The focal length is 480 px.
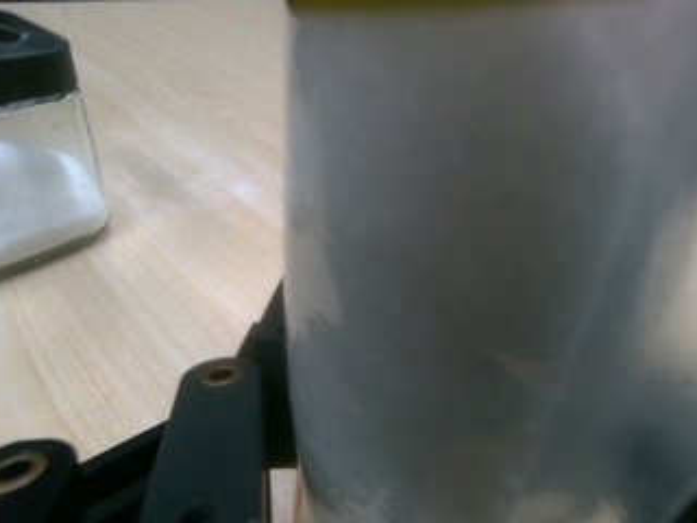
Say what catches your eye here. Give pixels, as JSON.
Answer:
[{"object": "pouch", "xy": [545, 251]}]

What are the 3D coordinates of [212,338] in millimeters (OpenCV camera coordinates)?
(-52, 30, 186)

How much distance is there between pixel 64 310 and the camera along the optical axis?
191mm

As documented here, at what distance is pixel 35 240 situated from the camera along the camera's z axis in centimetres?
20.1

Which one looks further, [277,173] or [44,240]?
[277,173]

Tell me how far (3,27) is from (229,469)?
0.666 feet

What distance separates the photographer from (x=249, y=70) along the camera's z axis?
16.75 inches

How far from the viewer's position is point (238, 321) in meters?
0.194

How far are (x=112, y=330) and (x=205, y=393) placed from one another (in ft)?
0.450

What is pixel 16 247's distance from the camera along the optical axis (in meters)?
0.196

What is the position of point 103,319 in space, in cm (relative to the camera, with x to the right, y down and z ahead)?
(-9.5, 2.2, 18.9)

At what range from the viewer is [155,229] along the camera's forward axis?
235mm

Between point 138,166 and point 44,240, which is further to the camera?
point 138,166

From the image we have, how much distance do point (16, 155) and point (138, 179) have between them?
3.35 inches

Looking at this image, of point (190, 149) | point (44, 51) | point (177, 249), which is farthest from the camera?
point (190, 149)

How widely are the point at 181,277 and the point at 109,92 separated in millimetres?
224

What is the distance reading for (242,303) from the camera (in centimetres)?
20.2

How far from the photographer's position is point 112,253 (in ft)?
0.718
